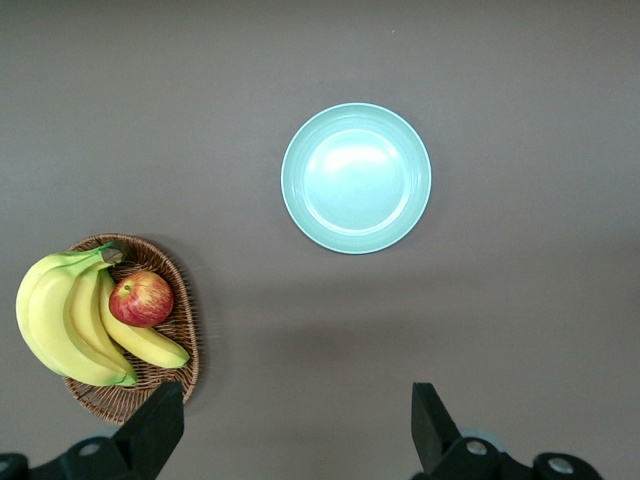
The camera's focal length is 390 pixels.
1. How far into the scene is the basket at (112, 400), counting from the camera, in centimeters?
I'd estimate 57.1 centimeters.
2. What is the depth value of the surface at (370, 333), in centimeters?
Close to 55.9 centimeters.
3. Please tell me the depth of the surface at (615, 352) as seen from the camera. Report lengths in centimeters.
The depth is 54.4 centimeters.
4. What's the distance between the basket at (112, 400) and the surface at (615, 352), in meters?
Just about 0.732 meters.
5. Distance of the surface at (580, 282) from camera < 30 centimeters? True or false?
False
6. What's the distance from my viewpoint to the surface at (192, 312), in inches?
Around 22.4 inches.
